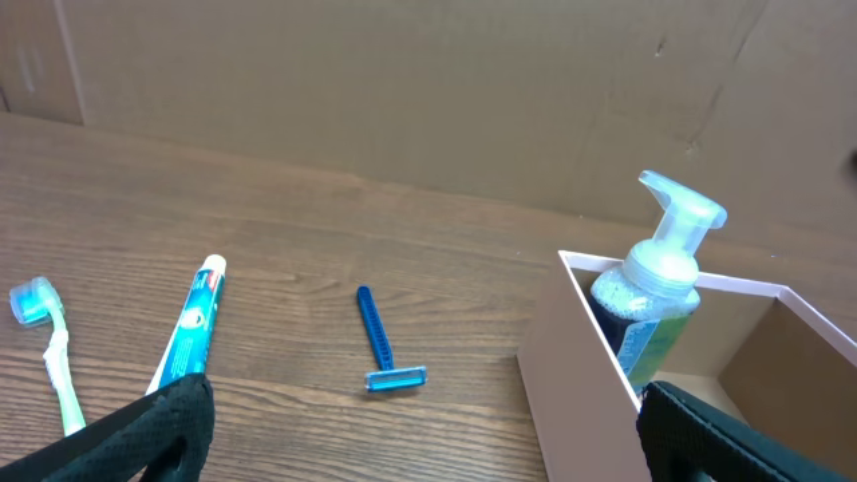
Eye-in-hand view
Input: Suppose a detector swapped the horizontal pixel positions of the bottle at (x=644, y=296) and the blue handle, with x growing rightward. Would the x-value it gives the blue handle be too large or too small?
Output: too large
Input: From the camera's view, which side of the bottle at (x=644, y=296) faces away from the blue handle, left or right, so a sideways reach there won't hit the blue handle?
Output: right
